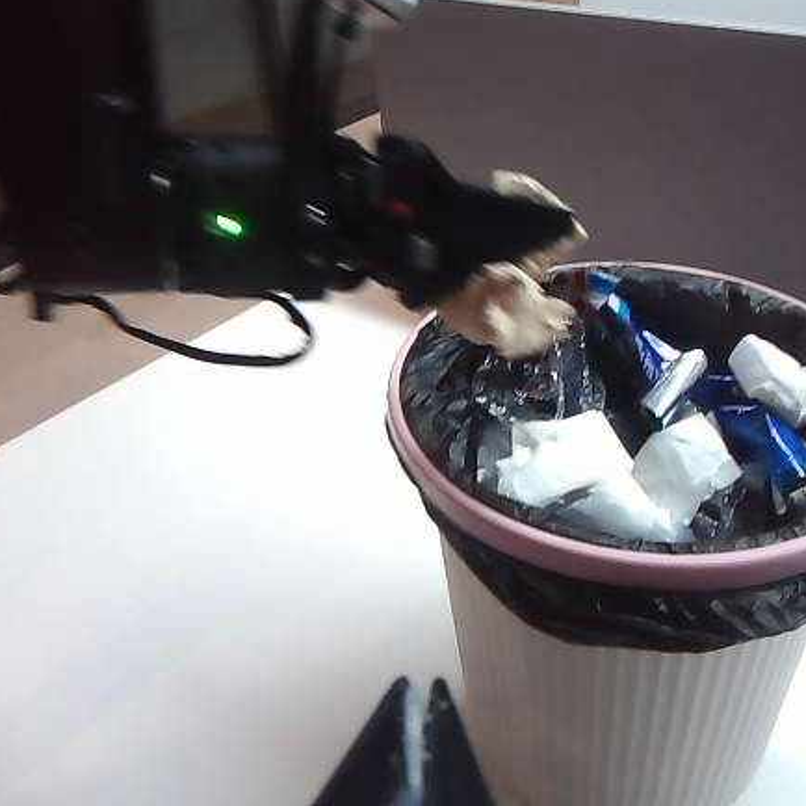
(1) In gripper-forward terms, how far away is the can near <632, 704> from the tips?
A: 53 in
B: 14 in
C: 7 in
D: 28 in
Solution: C
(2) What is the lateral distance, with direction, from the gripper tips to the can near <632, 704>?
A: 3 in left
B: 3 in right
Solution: B
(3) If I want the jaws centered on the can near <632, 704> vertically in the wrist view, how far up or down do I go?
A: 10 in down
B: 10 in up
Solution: A
